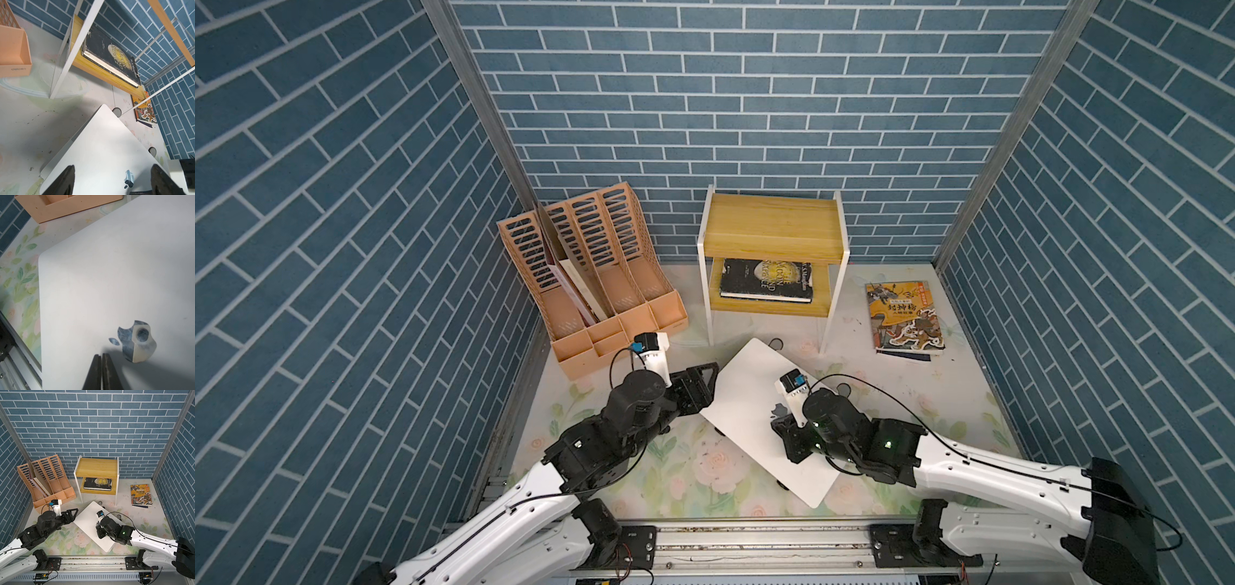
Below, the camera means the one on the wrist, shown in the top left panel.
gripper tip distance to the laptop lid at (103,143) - 15.4 centimetres
